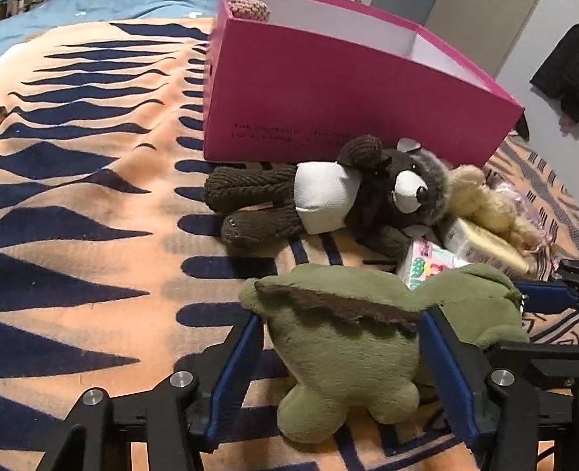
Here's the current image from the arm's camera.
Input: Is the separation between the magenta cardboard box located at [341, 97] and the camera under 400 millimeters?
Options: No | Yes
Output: Yes
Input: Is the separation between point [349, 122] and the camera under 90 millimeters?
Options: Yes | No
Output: No
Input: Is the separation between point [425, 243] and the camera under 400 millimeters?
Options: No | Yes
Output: Yes
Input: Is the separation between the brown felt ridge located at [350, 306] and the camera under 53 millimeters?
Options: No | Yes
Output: No
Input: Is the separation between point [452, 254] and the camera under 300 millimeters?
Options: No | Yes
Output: Yes
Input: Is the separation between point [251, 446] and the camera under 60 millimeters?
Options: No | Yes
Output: No
